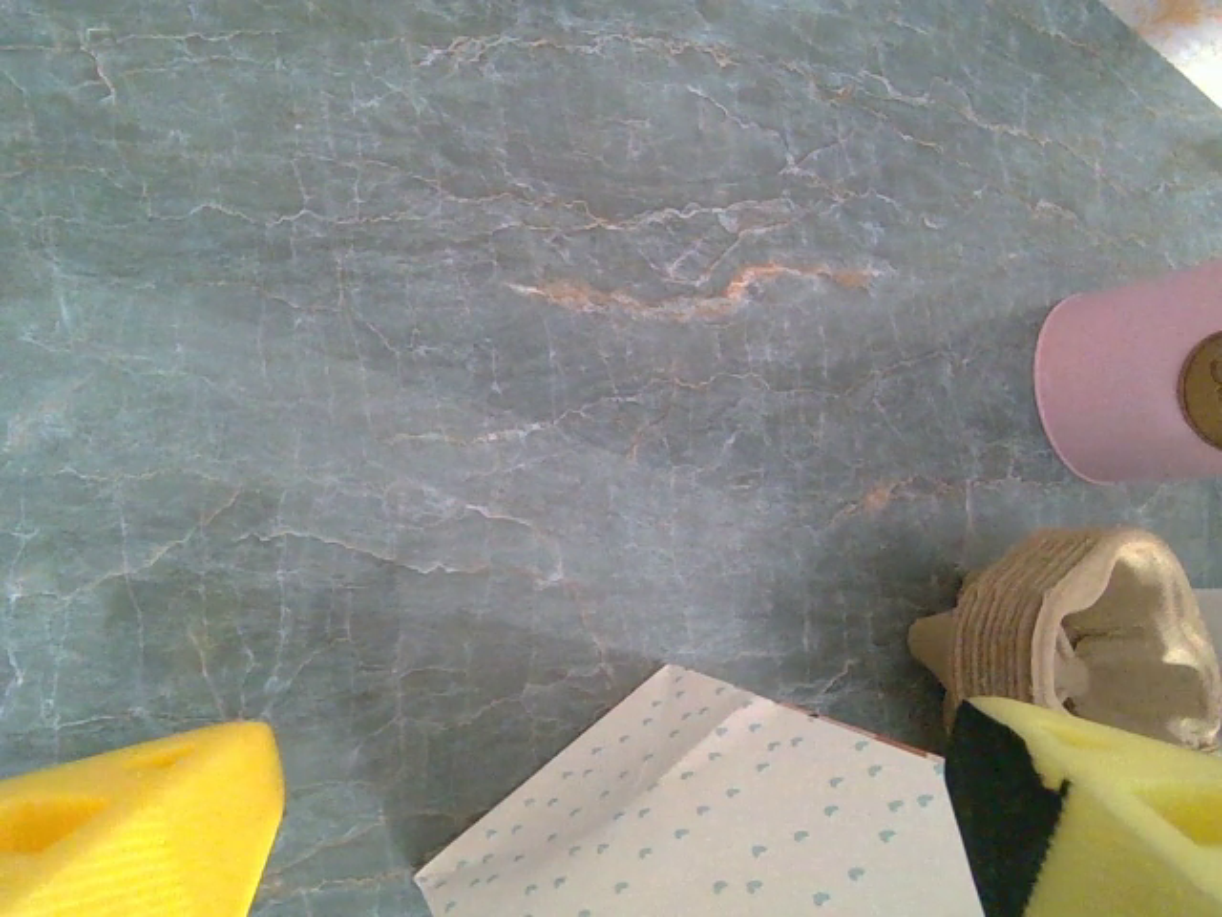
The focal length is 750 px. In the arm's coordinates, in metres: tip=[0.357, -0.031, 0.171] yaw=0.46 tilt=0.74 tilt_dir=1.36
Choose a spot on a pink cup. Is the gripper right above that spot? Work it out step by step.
Pink cup: at (1114, 348)
Spot straight below the gripper: (363, 623)
Gap right in the picture ≈ 0.336 m
Gap up in the picture ≈ 0.111 m
Picture right, in the arm's axes = (cos(yaw), sin(yaw)) = (cos(0.46), sin(0.46)) = (0.896, 0.444)
Picture up, in the arm's axes = (-sin(yaw), cos(yaw)) = (-0.444, 0.896)
Move = gap right × picture right + gap up × picture up = 0.336 × (0.896, 0.444) + 0.111 × (-0.444, 0.896) = (0.252, 0.249) m
Goal = tip + move = (0.357, -0.031) + (0.252, 0.249) = (0.609, 0.218) m
Distance to move = √(0.252² + 0.249²) = 0.354 m
Lined up (within 0.02 m)? 0.354 ≥ 0.02, so no
